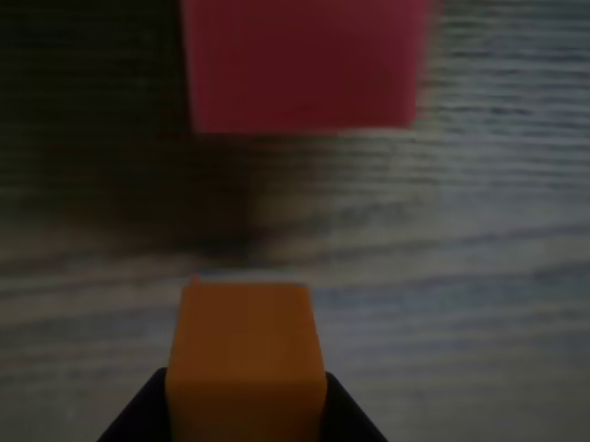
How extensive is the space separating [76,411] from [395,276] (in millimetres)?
112

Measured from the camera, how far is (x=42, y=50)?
99 millimetres

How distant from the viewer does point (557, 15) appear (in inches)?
4.13

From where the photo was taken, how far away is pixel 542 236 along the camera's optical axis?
0.429 ft

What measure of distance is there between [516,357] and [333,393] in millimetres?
90

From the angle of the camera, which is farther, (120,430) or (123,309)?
(123,309)

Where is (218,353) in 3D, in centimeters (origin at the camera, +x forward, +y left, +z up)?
(8.1, 1.3, -2.2)

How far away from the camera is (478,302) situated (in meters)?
0.140

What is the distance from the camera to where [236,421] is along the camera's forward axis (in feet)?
0.256

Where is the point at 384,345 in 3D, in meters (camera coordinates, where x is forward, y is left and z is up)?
(0.146, -0.026, -0.037)

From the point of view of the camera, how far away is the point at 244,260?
0.128 m

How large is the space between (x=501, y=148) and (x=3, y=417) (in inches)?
6.76

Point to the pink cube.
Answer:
(306, 42)

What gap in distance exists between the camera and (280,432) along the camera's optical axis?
0.261 feet

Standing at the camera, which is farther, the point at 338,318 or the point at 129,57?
the point at 338,318

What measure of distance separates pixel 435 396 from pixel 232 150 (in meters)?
0.102

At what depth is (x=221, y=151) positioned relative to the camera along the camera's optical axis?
11.3cm

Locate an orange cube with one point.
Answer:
(245,344)
